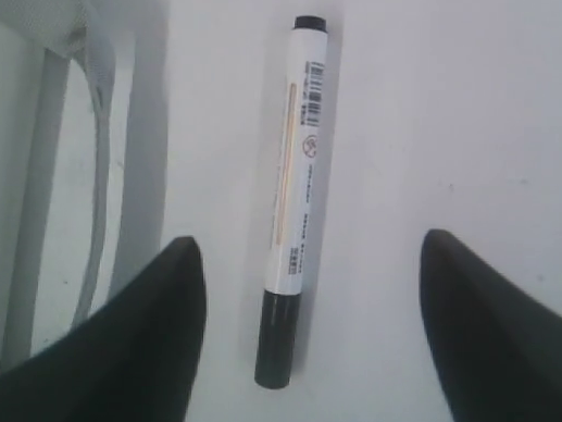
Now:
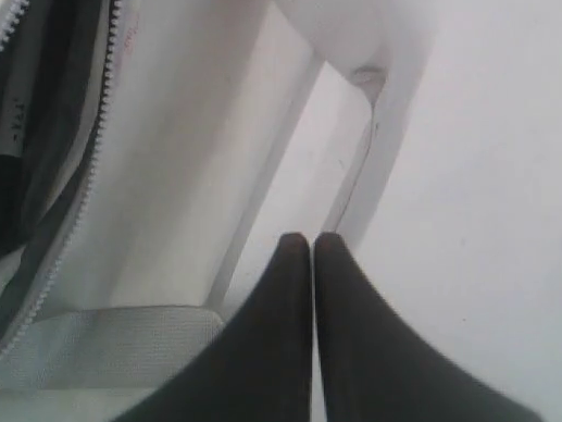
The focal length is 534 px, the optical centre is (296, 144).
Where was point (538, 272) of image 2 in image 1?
[355, 195]
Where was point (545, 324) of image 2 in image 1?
[381, 251]
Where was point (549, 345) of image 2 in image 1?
[394, 273]
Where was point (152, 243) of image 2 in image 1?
out of view
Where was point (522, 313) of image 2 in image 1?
[355, 248]
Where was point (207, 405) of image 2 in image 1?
on the gripper
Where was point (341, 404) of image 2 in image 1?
on the gripper
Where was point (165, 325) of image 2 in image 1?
out of view
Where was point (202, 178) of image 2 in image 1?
out of view
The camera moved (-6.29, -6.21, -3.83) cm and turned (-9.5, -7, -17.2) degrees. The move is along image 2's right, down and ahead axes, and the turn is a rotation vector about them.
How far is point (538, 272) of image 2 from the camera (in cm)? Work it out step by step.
In image 1: (355, 195)
Lens distortion: small
Without the rotation = (355, 195) rotated by (9.5, 7, 17.2) degrees = (416, 133)
Shift in y = 133 - 272 = -139 px
Pixels from centre = 133 - 144 = -11 px
Depth = (focal length * move down - pixels from centre * move ahead) / shift = (534 * (-6.21) - (-11) * (-3.83)) / (-139) = (-3316.14 - 42.13) / (-139) = -3358.27 / (-139) = 24.2 cm
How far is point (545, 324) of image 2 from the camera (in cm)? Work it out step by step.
In image 1: (381, 251)
Lens distortion: small
Without the rotation = (381, 251) rotated by (9.5, 7, 17.2) degrees = (423, 194)
Shift in y = 194 - 324 = -130 px
Pixels from centre = 194 - 144 = 50 px
Depth = (focal length * move down - pixels from centre * move ahead) / shift = (534 * (-6.21) - 50 * (-3.83)) / (-130) = (-3316.14 - (-191.5)) / (-130) = -3124.64 / (-130) = 24.0 cm
